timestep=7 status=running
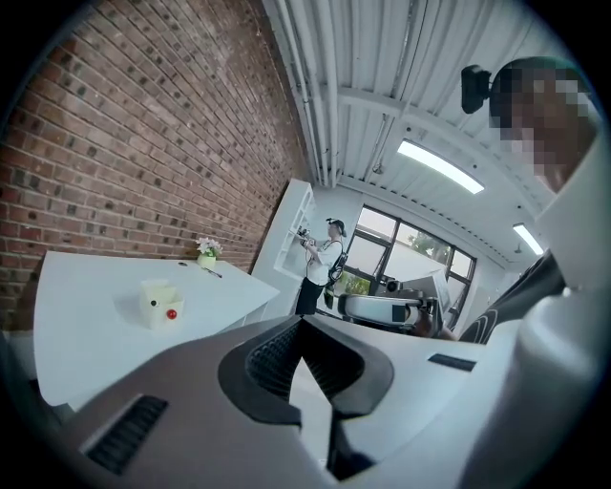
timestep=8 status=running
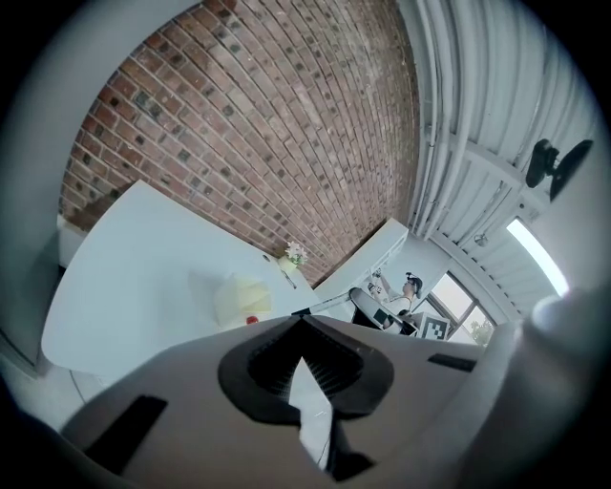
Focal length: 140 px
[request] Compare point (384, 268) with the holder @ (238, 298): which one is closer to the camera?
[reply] the holder @ (238, 298)
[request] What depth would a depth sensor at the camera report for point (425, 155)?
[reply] 3.7 feet
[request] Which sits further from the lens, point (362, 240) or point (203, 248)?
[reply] point (362, 240)
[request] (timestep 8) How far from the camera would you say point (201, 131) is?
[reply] 1.2 feet
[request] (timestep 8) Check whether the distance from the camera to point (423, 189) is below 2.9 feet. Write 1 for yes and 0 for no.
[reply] 0
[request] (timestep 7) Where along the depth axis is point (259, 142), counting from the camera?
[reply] 3.4 feet
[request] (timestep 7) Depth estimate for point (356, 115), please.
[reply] 4.6 feet
